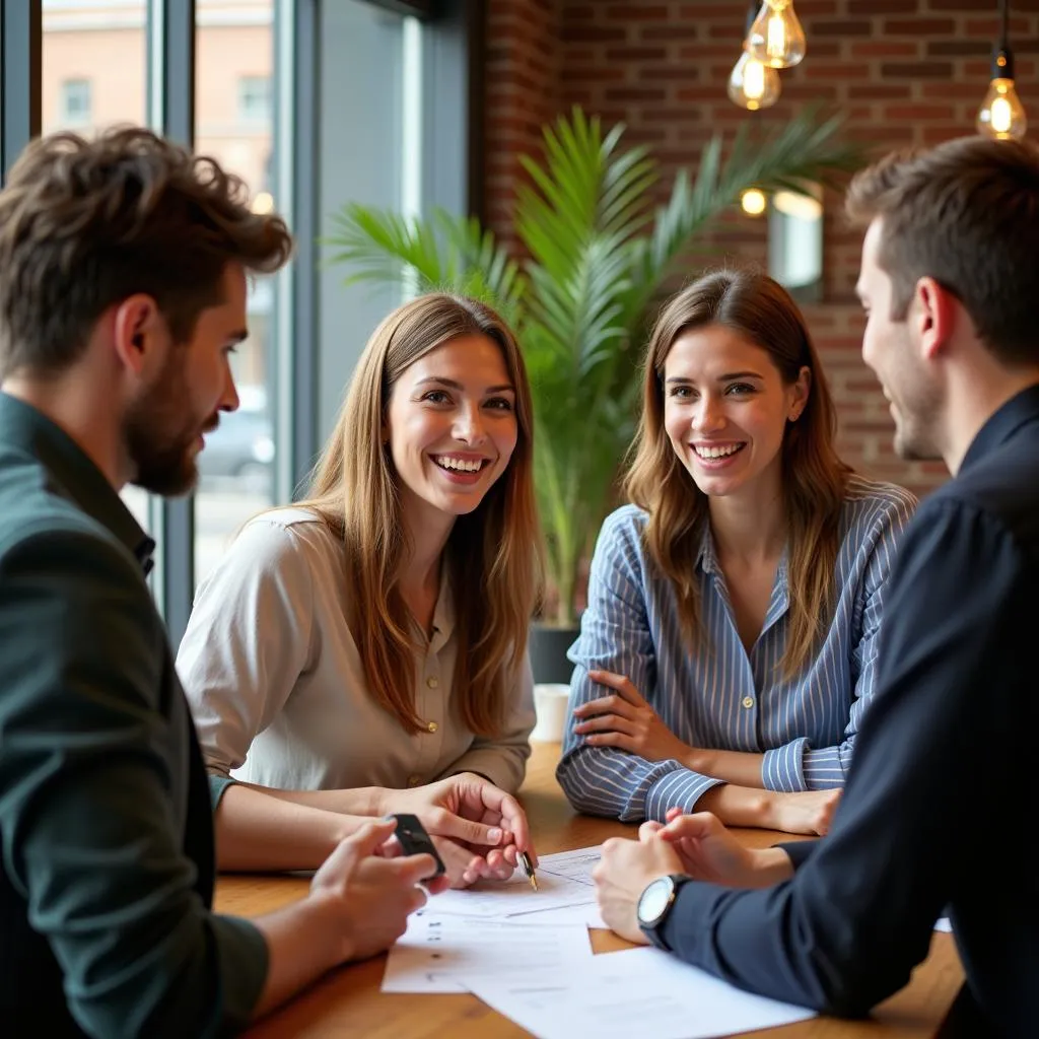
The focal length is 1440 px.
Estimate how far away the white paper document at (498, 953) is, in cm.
154.4
